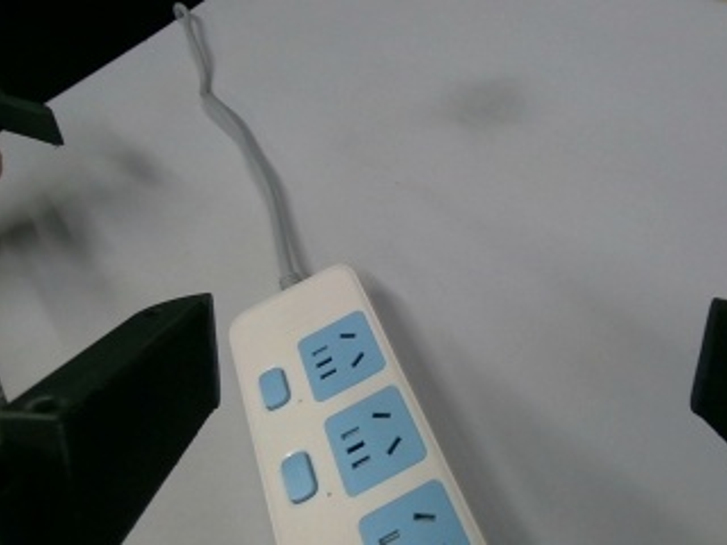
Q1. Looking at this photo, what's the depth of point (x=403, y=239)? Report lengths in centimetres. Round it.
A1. ~28 cm.

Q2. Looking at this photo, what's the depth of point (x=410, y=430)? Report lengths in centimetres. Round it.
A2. ~19 cm.

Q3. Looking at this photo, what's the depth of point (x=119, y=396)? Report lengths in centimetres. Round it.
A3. ~7 cm.

